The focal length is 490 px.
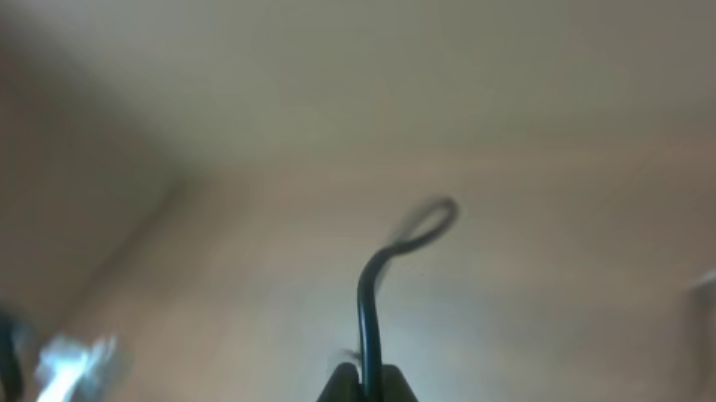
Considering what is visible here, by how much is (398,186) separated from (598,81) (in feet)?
0.772

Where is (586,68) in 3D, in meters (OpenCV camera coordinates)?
(0.211, -0.123, 0.444)

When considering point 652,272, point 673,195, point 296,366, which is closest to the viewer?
point 652,272

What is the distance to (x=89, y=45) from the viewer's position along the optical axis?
815mm

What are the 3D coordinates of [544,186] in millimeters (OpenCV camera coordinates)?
(174, -13, 448)

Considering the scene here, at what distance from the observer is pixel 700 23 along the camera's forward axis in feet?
1.210

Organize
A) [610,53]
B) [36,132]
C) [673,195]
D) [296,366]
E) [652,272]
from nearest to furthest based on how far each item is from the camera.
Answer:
[652,272], [673,195], [610,53], [296,366], [36,132]

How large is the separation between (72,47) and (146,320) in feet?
1.605

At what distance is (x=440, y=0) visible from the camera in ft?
1.512

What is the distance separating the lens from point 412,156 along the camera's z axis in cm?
59.6

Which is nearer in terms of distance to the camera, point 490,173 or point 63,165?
point 490,173

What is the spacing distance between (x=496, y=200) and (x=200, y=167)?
0.657 m

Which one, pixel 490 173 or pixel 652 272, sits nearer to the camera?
pixel 652 272

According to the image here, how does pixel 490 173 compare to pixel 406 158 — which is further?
pixel 406 158

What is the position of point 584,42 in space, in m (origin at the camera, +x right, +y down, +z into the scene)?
(0.202, -0.140, 0.427)

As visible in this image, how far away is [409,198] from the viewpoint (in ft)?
1.793

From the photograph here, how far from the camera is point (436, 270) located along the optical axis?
17.89 inches

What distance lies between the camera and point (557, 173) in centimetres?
45.0

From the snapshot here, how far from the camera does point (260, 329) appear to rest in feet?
1.772

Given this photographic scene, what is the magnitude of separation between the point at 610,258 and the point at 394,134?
33.4cm

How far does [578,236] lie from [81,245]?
2.768ft

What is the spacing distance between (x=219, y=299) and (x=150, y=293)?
179 millimetres

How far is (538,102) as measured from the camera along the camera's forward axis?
499 mm
